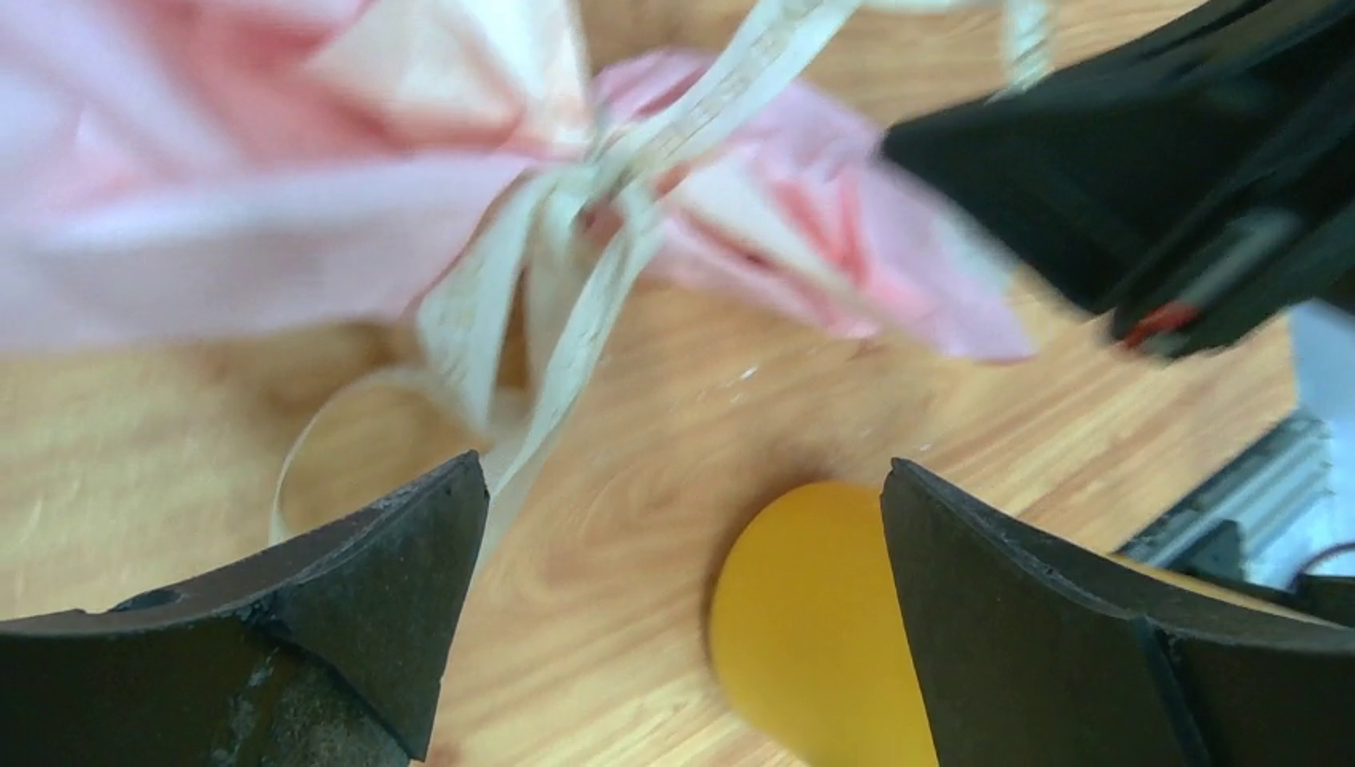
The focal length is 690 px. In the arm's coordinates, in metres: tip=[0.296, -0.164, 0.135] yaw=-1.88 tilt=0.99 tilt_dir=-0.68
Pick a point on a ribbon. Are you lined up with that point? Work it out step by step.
Ribbon: at (534, 248)
Going straight down, the gripper lands at: (552, 442)
Gap right in the image: about -0.012 m
Gap up in the image: about 0.060 m
Image right, in the arm's axes = (cos(yaw), sin(yaw)) = (cos(-1.88), sin(-1.88)) = (-0.304, -0.953)
Image up, in the arm's axes = (-sin(yaw), cos(yaw)) = (0.953, -0.304)
Move = gap right * image right + gap up * image up = -0.012 * (-0.304, -0.953) + 0.060 * (0.953, -0.304) = (0.061, -0.007) m
New position = tip + move = (0.296, -0.164) + (0.061, -0.007) = (0.357, -0.171) m
Length of the move = sqrt(0.061^2 + (-0.007)^2) = 0.061 m
Lined up (within 0.02 m)? 0.061 >= 0.02, so no
